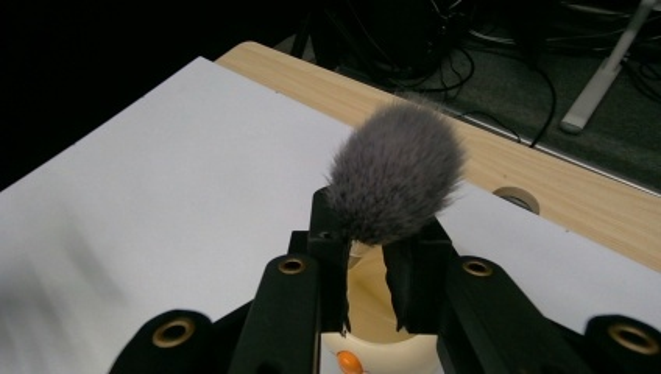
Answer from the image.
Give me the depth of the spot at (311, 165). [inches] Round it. About 16 in
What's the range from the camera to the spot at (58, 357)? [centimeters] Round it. About 32 cm
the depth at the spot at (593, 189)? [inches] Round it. About 14 in
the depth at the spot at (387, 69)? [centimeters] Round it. About 145 cm
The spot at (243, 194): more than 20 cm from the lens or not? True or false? True
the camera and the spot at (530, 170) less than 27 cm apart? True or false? False
